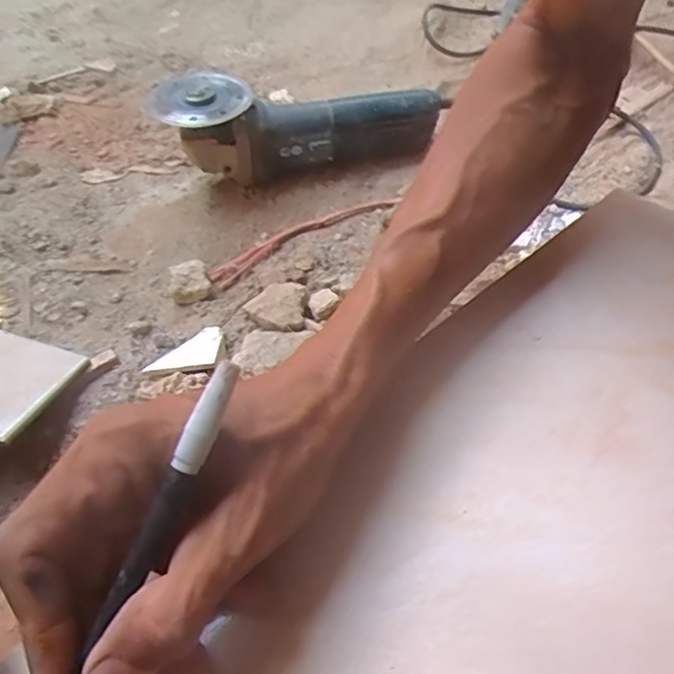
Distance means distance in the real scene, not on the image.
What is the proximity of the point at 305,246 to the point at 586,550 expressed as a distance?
0.362 metres

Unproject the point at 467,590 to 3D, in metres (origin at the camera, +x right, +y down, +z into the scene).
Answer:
(0.054, 0.106, 0.241)

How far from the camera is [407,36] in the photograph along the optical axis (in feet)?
2.525

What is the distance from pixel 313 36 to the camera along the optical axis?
0.805m

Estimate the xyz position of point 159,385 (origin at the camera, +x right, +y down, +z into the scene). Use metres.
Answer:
(-0.133, 0.036, 0.433)

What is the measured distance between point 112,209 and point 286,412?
1.472 ft

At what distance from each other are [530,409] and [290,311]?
22.2 centimetres

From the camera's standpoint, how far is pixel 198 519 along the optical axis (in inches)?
7.92

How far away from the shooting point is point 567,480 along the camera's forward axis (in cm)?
27.3

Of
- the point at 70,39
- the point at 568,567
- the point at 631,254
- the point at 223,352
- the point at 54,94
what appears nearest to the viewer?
the point at 568,567

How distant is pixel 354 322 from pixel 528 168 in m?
0.145

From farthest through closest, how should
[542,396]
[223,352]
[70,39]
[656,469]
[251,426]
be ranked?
[70,39]
[223,352]
[542,396]
[656,469]
[251,426]

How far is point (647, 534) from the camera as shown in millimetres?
254

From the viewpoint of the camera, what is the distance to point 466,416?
0.954 ft

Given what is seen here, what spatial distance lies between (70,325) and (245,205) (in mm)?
201

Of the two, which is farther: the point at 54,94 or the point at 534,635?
the point at 54,94

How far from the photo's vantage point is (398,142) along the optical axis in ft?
1.997

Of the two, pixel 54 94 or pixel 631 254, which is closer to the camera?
pixel 631 254

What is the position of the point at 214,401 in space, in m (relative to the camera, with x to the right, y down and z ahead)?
(-0.041, 0.022, 0.196)

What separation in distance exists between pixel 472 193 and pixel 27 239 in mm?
455

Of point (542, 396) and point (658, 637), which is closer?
point (658, 637)

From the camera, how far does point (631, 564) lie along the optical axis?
245mm

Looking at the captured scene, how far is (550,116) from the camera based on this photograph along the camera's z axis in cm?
32.4
